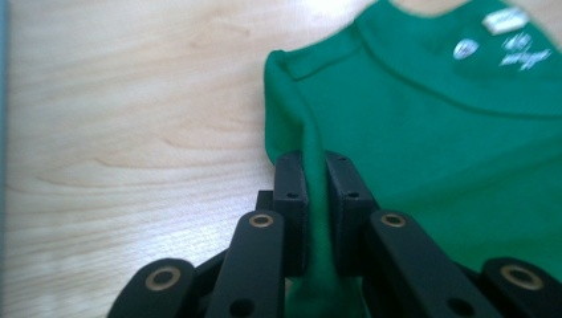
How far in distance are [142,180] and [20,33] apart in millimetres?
109

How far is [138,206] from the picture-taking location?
117mm

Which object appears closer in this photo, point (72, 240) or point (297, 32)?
point (72, 240)

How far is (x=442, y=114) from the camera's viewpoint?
0.113 metres

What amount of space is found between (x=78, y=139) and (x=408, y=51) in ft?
0.505

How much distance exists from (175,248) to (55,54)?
0.118 metres

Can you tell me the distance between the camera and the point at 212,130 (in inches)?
5.20

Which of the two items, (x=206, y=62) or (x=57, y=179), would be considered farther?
(x=206, y=62)

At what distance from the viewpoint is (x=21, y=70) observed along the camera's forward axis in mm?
139

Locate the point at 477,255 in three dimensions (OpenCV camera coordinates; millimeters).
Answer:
(62, 30, 90)

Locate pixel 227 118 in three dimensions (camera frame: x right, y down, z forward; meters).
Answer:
(-0.025, -0.019, 0.135)

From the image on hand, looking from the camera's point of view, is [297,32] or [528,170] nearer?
[528,170]

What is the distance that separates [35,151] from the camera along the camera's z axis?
0.123 metres

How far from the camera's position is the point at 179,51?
5.87 inches

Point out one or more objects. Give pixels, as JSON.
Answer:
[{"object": "small white neck label", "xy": [505, 20]}]

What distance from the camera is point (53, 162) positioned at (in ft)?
0.399

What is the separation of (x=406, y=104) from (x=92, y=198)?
133mm

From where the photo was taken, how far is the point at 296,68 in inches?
4.89
